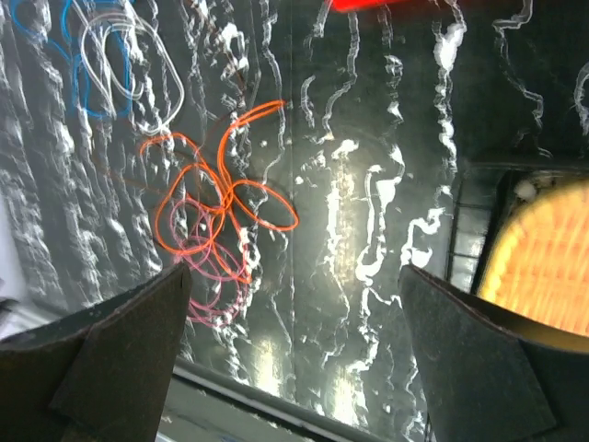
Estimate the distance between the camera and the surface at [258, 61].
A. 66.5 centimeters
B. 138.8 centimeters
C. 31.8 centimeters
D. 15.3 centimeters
C. 31.8 centimeters
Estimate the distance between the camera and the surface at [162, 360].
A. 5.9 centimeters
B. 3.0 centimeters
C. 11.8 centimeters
C. 11.8 centimeters
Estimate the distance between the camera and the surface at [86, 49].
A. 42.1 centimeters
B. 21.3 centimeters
A. 42.1 centimeters
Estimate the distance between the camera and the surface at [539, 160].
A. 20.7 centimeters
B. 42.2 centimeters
A. 20.7 centimeters
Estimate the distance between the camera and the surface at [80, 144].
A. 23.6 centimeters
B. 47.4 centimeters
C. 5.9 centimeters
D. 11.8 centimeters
B. 47.4 centimeters
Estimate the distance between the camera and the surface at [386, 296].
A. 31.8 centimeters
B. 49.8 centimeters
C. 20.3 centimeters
A. 31.8 centimeters
